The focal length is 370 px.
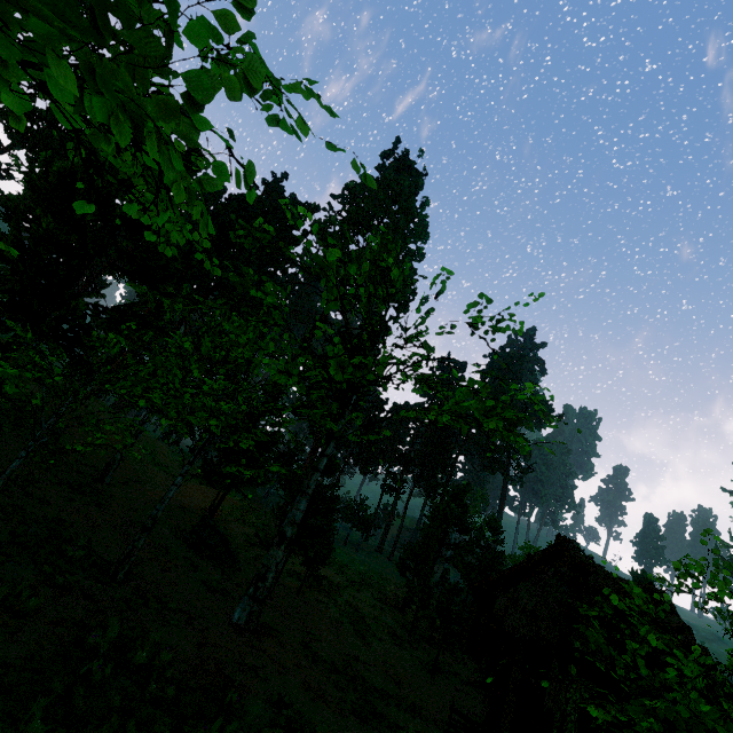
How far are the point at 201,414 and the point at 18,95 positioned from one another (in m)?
7.75

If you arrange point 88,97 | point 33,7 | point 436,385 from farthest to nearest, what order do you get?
1. point 436,385
2. point 88,97
3. point 33,7

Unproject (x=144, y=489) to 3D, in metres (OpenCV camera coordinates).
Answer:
(-14.26, 7.92, 23.58)

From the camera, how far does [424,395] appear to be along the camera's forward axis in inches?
2739

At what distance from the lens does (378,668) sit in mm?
13852

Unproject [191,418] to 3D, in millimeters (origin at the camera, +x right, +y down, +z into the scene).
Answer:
(-3731, 1113, 7828)

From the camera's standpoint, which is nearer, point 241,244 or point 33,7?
point 33,7

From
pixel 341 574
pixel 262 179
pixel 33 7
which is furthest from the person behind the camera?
pixel 262 179

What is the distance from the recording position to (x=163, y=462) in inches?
1260

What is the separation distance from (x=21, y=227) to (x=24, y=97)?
14419mm

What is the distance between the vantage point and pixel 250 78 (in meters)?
1.31

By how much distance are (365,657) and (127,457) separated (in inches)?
879

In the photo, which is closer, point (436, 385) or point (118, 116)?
point (118, 116)

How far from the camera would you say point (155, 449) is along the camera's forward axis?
31812 mm

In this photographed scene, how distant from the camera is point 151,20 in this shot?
1.95 metres

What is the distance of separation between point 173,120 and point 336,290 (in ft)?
30.8

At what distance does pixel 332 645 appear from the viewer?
13.9m

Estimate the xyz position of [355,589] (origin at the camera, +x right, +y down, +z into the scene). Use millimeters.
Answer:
(-773, 15832, 26047)

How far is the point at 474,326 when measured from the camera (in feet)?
39.7

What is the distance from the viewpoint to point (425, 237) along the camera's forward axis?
56.3 m

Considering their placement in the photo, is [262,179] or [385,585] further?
[262,179]

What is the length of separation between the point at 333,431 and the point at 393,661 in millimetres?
11006

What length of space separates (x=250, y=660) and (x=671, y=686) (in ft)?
27.3
